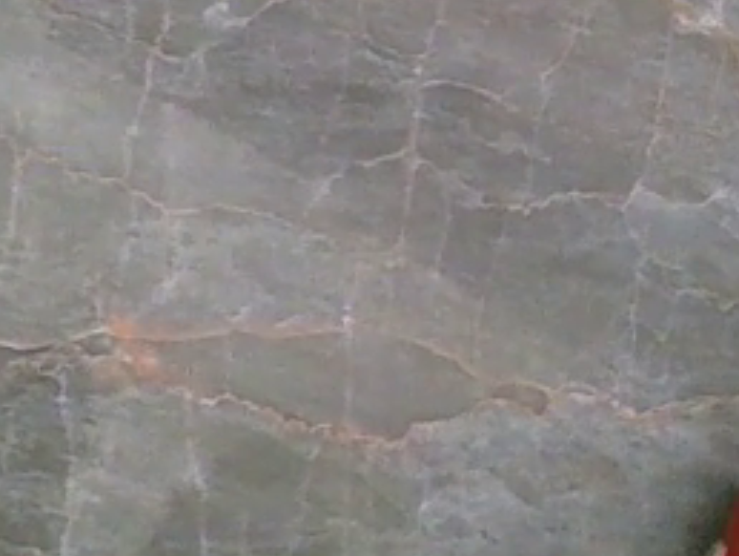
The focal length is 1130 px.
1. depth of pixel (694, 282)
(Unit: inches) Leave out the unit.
8.1
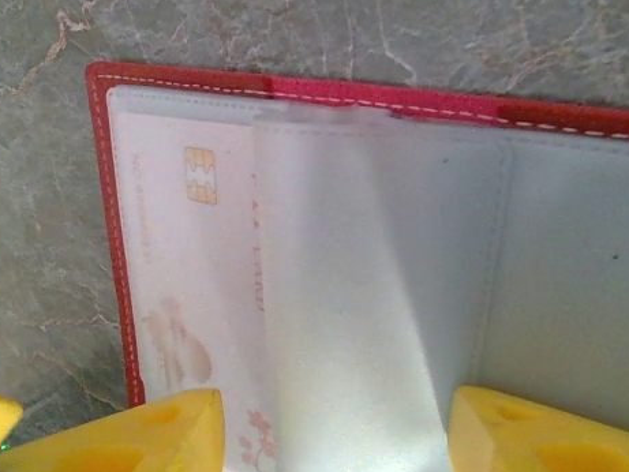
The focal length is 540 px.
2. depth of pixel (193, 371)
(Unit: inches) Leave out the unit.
5.3
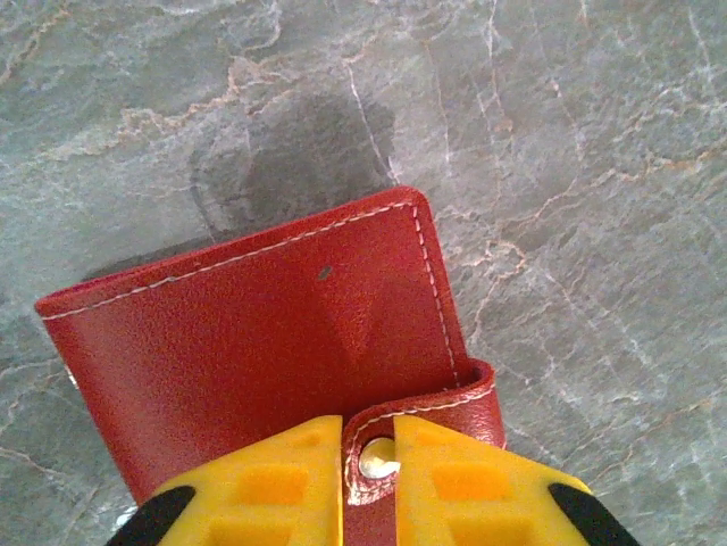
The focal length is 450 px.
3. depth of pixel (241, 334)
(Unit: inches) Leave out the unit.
3.4
